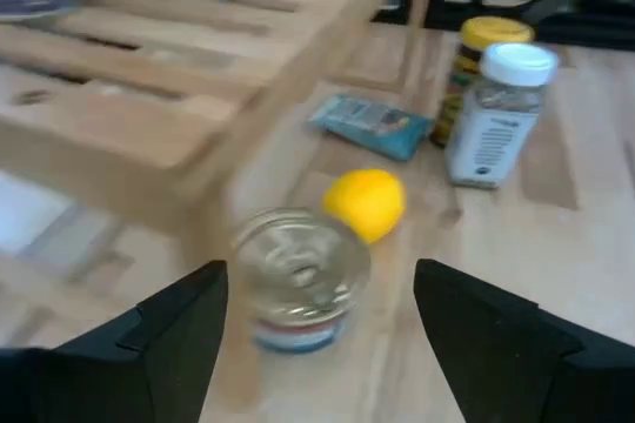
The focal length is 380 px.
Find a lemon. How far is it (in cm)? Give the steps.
Pixel: (366, 202)
Edges: (340, 176), (398, 223)
Apparent size = √((398 − 340)² + (223 − 176)²) = 75 px
Real size ≈ 5.3 cm
Distance from the camera = focal length × real size ÷ apparent size = 380 × 5.3 ÷ 75 = 26.9 cm
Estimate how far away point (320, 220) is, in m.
0.254
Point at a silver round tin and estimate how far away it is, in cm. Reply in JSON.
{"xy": [299, 276], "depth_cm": 22.4}
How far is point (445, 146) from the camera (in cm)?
36.8
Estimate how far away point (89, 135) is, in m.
0.091
